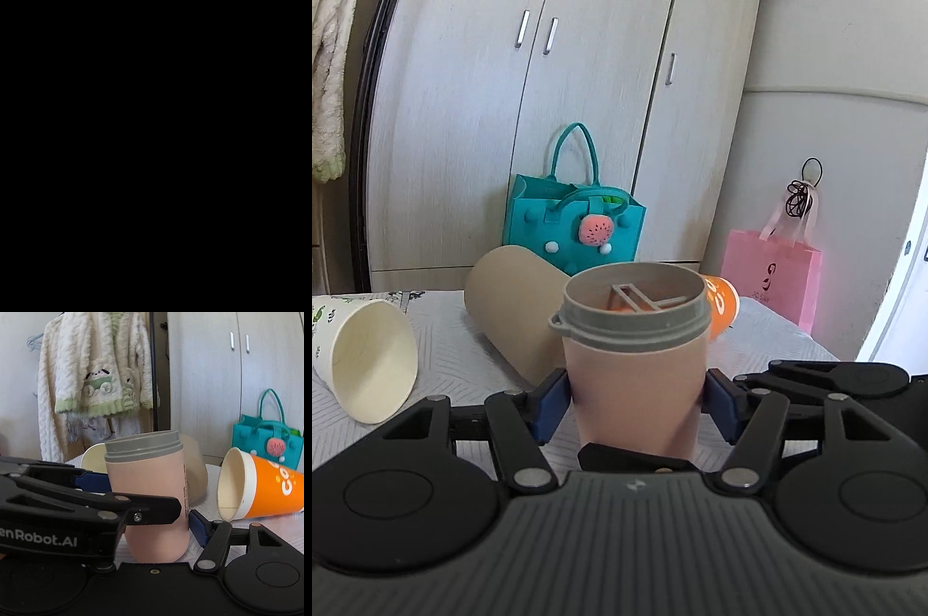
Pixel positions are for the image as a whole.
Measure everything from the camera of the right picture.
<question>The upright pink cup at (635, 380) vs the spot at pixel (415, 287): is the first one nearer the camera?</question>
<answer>yes</answer>
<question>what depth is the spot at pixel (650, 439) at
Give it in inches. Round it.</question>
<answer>That's 5 in.</answer>
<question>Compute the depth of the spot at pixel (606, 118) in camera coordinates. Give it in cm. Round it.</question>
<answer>Close to 80 cm.</answer>
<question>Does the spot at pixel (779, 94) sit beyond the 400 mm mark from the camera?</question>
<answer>yes</answer>
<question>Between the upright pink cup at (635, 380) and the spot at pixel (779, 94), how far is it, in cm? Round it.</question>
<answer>It's about 112 cm.</answer>
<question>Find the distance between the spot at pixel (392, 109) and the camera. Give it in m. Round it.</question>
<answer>0.55 m or so.</answer>
